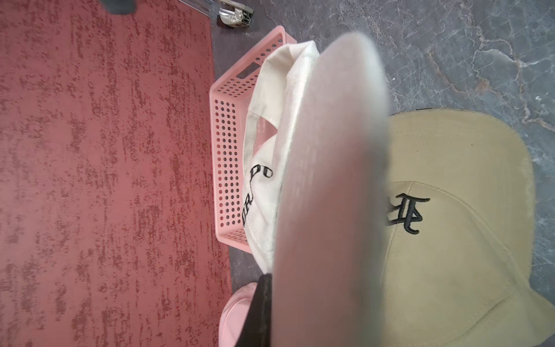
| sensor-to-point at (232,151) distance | 494 mm |
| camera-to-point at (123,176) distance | 462 mm |
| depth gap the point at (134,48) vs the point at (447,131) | 323 mm |
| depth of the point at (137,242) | 460 mm |
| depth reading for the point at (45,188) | 375 mm |
